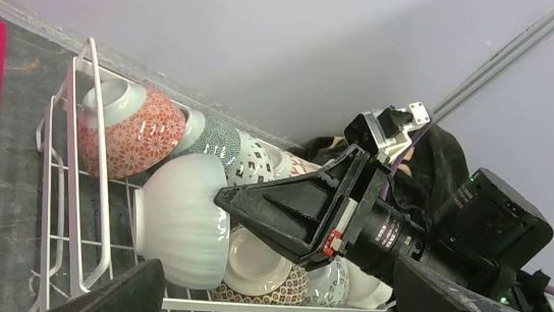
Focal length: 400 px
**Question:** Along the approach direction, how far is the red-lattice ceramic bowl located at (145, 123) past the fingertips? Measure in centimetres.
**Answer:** 22.5

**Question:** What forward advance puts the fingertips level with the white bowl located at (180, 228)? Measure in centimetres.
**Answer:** 10.1

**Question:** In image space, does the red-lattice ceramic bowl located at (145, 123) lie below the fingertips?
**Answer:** no

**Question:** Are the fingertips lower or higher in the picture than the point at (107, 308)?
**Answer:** higher

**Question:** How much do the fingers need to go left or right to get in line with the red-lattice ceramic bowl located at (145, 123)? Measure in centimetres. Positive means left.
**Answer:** 12.5

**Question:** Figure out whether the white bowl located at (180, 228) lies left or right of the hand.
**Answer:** left

